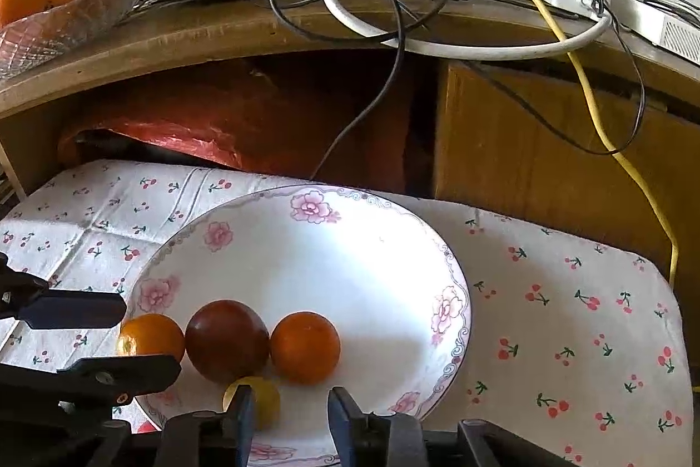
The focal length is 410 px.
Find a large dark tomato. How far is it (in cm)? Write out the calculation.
Pixel: (226, 339)
Endpoints: (187, 355), (265, 326)
Apparent size = sqrt((265 - 187)**2 + (355 - 326)**2) = 83 px
Actual size ~ 4.1 cm
Depth = focal length * actual size / apparent size = 410 * 4.1 / 83 = 20.3 cm
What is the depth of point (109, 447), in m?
0.075
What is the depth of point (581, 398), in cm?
17.3
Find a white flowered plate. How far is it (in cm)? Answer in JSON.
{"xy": [349, 256], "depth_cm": 25.1}
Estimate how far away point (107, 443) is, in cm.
7.7
